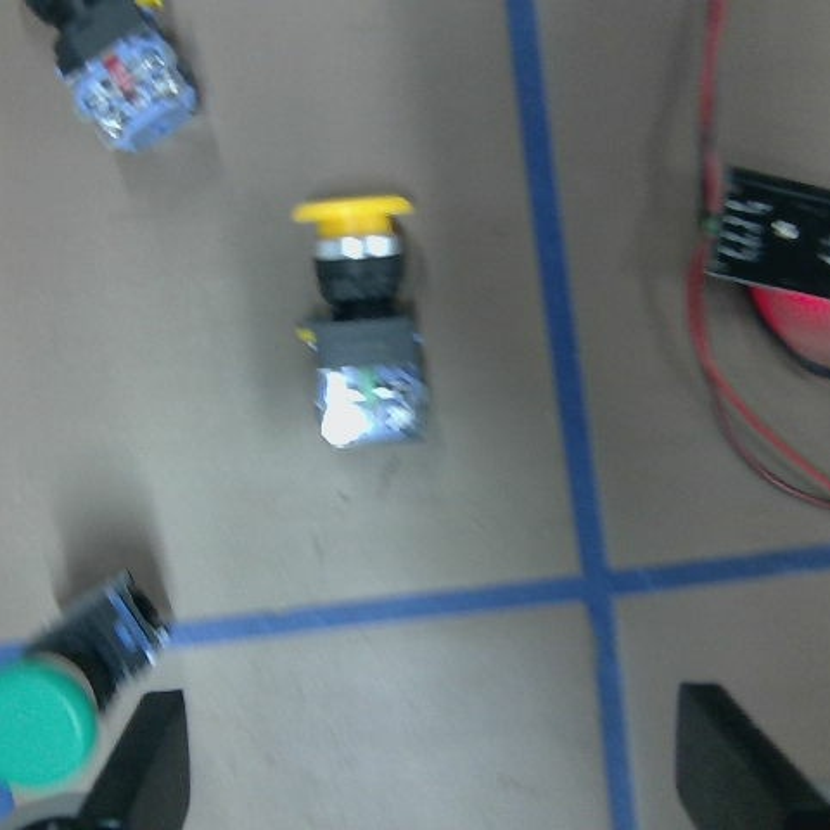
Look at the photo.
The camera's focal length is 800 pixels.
Pointing the fingers straight at the green-capped button calls for a shift of 10.7 cm left and 3.4 cm down.
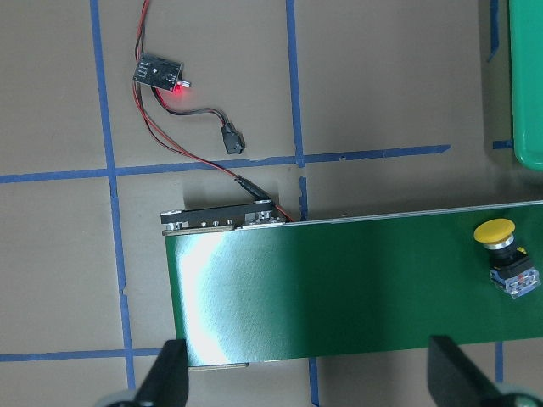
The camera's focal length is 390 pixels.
Pointing the fingers straight at the yellow button calls for a shift of 21.6 cm right and 0.2 cm up.
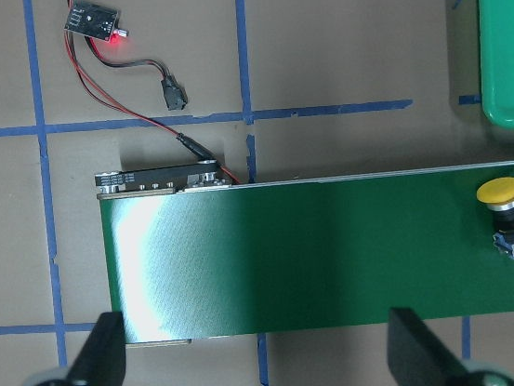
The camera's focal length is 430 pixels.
Pointing the fingers straight at the yellow button calls for a shift of 25.1 cm right and 0.4 cm up.
